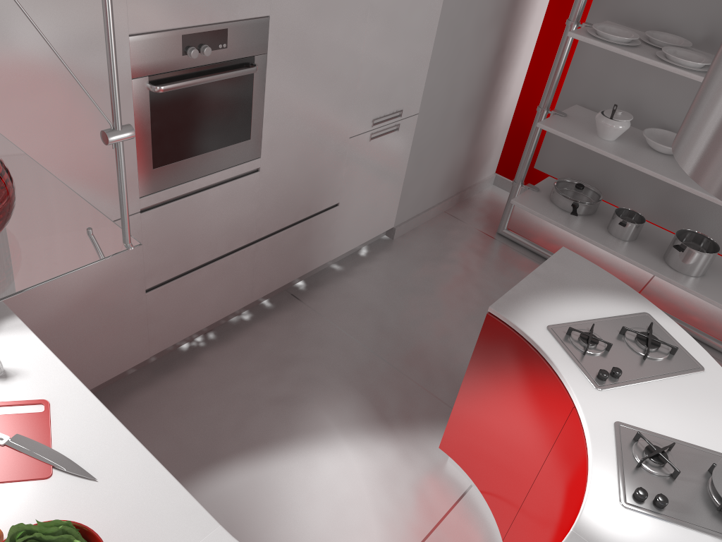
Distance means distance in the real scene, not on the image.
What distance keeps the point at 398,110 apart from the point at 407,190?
654mm

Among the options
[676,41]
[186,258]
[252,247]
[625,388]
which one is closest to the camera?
[625,388]

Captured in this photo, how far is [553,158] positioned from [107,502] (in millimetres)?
3598

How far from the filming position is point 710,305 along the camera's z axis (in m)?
4.01

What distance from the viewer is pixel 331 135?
9.92 ft

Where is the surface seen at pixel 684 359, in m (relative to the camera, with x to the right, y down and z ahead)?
(1.09, 0.30, 2.11)

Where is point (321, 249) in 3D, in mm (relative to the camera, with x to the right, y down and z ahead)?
(-217, -119, 3471)

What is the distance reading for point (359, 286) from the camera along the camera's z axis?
142 inches

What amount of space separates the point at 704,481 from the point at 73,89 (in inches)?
84.5

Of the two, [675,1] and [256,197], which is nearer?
[256,197]

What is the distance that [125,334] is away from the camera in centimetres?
261

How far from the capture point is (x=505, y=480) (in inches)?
91.6

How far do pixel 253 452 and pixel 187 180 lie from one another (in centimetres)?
114

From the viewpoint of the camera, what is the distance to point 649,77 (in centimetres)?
363

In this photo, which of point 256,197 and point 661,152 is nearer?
point 256,197

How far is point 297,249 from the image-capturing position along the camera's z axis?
3290 mm

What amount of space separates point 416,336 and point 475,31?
1778 millimetres

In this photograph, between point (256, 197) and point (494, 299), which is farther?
point (494, 299)

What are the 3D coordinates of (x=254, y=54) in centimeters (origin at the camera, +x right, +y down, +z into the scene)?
(-41, -83, 241)

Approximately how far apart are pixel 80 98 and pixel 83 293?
29.6 inches

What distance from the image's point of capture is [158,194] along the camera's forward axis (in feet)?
7.80

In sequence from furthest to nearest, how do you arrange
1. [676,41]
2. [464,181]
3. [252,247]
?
[464,181]
[676,41]
[252,247]

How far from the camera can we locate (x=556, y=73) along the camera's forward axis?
11.9 ft
